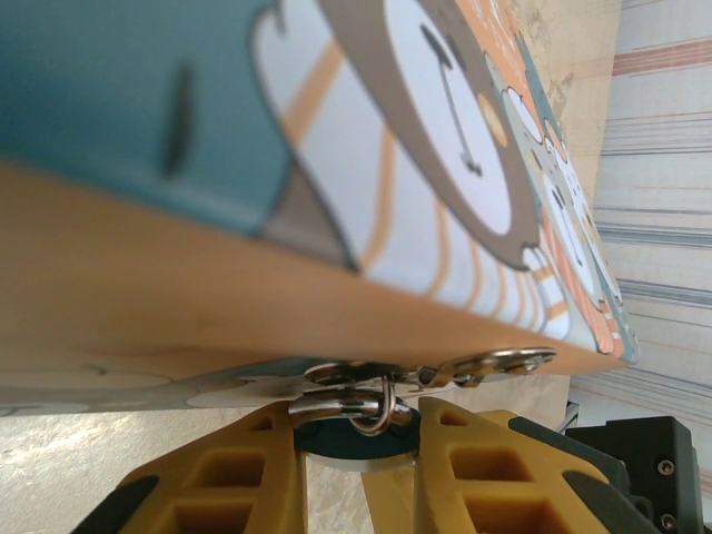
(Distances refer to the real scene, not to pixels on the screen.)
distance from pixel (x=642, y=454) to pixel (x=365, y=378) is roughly 11 cm
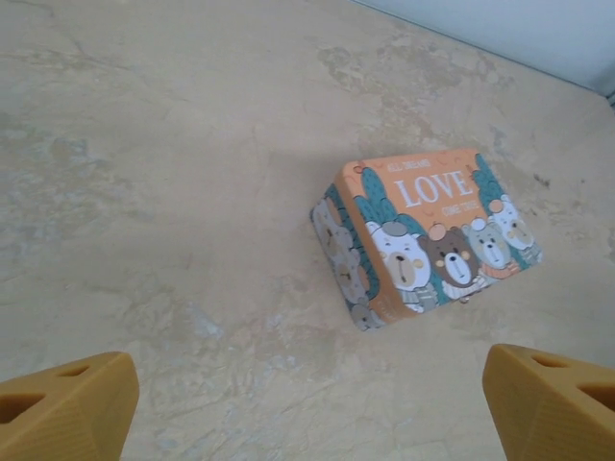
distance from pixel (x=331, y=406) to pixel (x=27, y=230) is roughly 25 cm
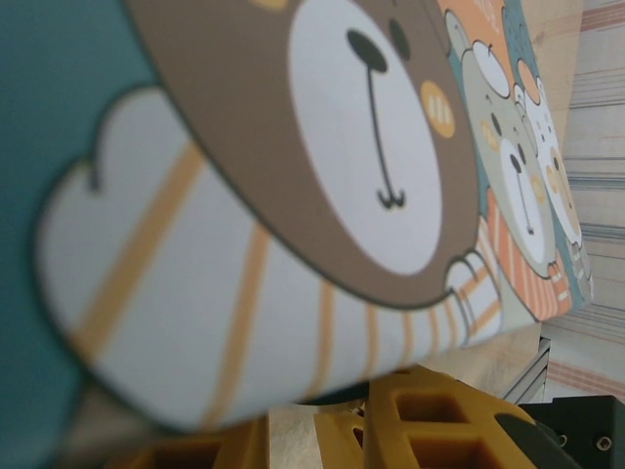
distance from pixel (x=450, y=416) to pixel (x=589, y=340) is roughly 65 cm
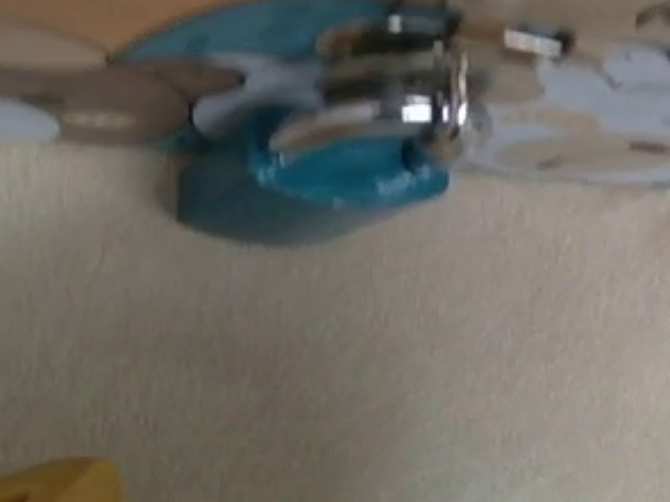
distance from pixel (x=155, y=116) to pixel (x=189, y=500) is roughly 5 cm
